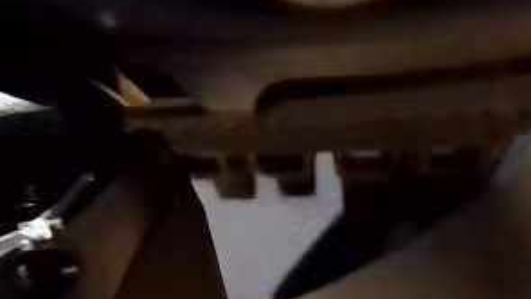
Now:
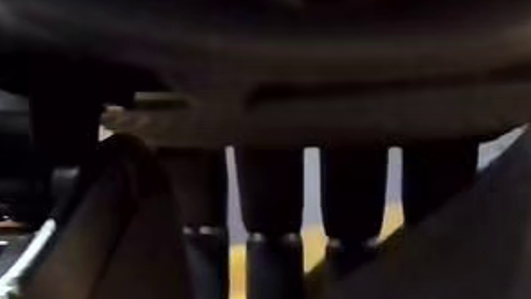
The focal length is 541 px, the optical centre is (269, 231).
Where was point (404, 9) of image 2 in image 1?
on the gripper
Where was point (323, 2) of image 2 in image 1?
on the gripper
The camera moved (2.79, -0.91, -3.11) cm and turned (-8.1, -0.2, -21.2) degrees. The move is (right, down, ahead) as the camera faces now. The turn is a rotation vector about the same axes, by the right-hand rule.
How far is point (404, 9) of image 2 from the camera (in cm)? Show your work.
Same point in image 1: it moves with the camera, so can't triangulate
Estimated depth ≈ 5.3 cm
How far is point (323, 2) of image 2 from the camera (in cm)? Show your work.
Same point in image 1: it moves with the camera, so can't triangulate
Estimated depth ≈ 5.1 cm
